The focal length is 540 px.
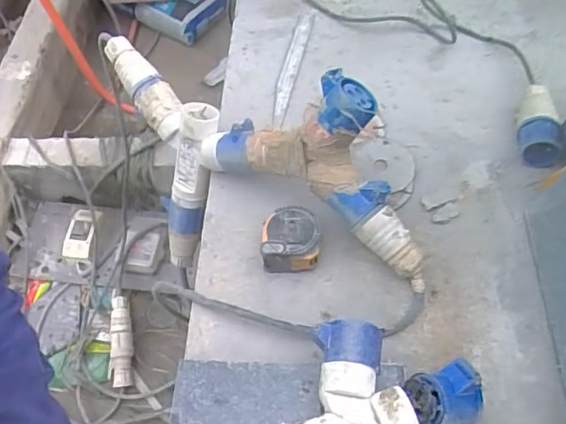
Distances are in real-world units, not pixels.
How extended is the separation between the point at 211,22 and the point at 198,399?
1419 millimetres

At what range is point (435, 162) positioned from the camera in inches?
26.36

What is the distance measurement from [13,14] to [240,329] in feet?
5.671

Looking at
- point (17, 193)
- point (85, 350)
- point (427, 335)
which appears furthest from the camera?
point (17, 193)

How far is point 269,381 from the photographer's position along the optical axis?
51.1 cm

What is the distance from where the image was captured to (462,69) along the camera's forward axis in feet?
2.465

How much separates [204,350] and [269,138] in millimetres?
244

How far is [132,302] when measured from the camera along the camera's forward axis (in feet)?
4.414

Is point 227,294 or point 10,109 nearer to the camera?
point 227,294

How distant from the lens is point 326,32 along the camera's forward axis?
0.805 m

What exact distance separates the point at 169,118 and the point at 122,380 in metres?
0.800

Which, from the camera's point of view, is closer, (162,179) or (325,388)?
(325,388)

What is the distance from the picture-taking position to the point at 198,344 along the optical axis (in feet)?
1.916

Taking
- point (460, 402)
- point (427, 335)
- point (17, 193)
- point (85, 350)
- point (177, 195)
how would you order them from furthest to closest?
1. point (17, 193)
2. point (85, 350)
3. point (177, 195)
4. point (427, 335)
5. point (460, 402)

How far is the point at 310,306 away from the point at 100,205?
3.358ft

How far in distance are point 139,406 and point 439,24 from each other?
100.9cm

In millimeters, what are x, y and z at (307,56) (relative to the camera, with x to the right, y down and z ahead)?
(36, -228, 788)

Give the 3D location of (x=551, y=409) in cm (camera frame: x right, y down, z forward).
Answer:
(25.3, 18.7, 51.0)

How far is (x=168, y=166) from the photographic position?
134.8 centimetres

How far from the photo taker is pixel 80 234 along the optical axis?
4.424 ft

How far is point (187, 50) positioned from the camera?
1.767m

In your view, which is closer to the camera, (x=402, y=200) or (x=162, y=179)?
(x=402, y=200)

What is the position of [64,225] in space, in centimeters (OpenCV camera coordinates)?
(-56.2, 3.5, 138.9)
